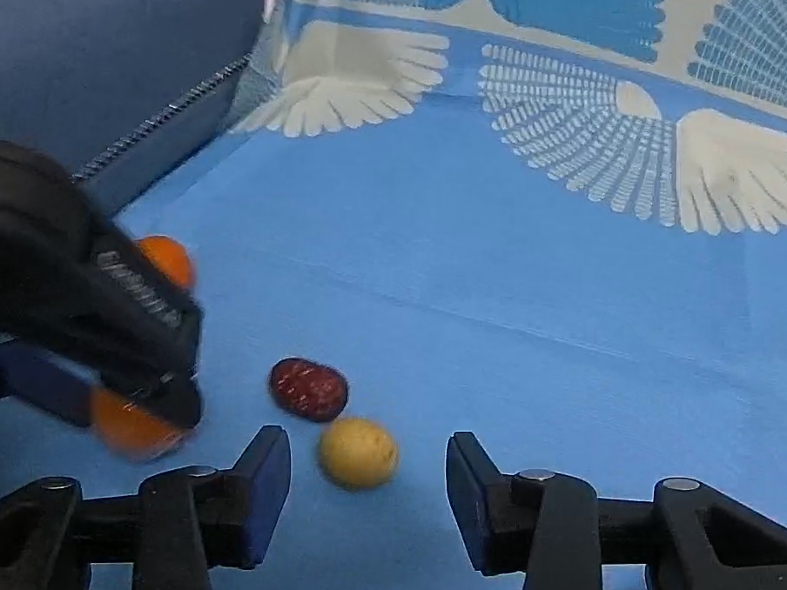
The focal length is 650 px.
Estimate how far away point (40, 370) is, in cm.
21.1
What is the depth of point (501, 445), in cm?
25.0
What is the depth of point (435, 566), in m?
0.213
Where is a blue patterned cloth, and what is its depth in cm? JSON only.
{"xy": [635, 301], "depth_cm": 30.5}
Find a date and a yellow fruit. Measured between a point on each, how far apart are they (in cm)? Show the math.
Date: pixel (308, 385), depth ≈ 25.4 cm
Yellow fruit: pixel (358, 452), depth ≈ 22.8 cm
Offset across the image ≈ 2.8 cm
Depth offset = 25.4 − 22.8 = 2.6 cm
Distance = √(offset across the image² + depth offset²) = √(2.8² + 2.6²) = 3.8 cm
